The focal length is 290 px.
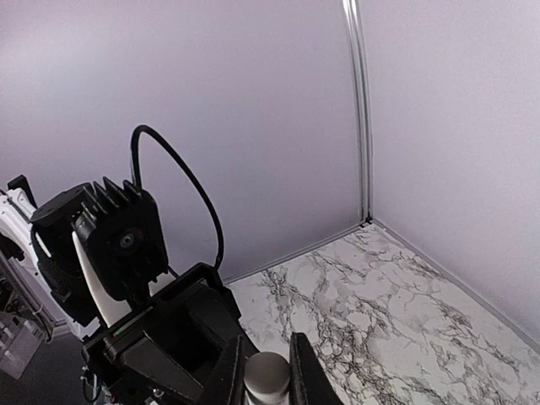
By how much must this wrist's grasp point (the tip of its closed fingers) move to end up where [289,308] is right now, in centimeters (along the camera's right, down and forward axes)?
(6.0, 19.0, 52.6)

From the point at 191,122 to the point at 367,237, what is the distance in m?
0.556

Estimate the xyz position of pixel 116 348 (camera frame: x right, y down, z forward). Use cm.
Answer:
(-7.6, 7.7, 12.4)

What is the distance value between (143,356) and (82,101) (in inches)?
22.36

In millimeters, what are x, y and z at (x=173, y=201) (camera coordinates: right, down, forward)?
(-206, 2, 653)

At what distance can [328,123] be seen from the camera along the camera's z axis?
0.737m

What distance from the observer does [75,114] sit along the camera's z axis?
503mm

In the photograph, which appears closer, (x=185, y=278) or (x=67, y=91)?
(x=185, y=278)

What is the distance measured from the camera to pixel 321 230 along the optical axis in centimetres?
85.3

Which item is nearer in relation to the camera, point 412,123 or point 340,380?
point 340,380

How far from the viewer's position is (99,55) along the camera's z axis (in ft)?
1.574

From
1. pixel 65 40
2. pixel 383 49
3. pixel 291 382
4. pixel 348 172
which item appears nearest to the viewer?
pixel 291 382

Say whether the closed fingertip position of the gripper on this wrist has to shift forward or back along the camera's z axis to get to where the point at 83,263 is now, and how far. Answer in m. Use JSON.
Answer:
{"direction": "forward", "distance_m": 0.033}

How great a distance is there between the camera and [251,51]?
0.595 metres

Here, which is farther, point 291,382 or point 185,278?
point 185,278

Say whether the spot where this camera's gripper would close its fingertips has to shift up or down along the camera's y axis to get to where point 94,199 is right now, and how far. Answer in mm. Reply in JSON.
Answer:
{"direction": "up", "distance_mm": 52}

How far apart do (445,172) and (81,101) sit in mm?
799

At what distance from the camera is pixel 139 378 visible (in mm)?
117

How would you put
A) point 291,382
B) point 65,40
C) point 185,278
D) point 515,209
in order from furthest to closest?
1. point 65,40
2. point 515,209
3. point 185,278
4. point 291,382

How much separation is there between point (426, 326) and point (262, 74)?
2.141 feet

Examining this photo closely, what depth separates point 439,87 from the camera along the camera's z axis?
0.502 m

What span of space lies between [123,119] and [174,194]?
0.206 meters

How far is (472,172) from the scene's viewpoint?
0.488 meters

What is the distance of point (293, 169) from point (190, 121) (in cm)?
28.9

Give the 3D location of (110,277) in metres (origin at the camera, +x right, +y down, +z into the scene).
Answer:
(-0.066, 0.033, 0.112)

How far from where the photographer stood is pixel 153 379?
0.364 ft

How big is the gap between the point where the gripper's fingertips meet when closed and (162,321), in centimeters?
7.6
